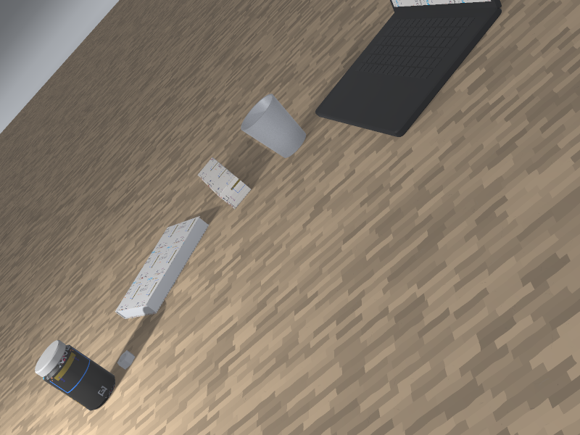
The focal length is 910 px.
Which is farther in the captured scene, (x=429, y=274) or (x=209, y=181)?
(x=209, y=181)

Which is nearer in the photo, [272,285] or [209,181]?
[272,285]

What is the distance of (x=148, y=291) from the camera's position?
1.565 metres

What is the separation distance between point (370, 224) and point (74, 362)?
0.569 m

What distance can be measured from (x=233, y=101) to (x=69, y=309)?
586 millimetres

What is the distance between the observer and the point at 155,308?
60.57 inches

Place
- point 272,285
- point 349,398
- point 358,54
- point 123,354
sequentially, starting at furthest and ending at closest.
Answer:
point 358,54 → point 123,354 → point 272,285 → point 349,398

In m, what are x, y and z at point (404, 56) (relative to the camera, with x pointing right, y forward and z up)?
(0.174, 1.382, 0.244)

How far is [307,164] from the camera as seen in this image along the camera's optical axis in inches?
56.75

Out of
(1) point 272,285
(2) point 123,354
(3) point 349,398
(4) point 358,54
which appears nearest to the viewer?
(3) point 349,398

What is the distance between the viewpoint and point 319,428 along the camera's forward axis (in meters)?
0.937

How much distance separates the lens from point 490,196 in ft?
3.183

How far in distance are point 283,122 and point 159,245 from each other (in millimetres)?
363

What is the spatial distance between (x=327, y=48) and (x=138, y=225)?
576 millimetres

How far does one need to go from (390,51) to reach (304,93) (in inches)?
11.12

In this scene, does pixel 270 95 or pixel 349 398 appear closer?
pixel 349 398

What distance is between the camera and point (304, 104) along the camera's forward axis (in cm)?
164.5

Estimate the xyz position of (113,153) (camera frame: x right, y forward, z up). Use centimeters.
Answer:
(-53.1, 272.8, 19.3)

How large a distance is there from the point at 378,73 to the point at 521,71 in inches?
14.12

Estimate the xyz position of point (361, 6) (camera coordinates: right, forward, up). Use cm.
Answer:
(13.8, 175.9, 40.8)

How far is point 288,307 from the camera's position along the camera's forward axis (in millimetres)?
1167

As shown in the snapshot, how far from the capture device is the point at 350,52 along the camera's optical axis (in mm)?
1633

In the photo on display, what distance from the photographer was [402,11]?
152.3 centimetres
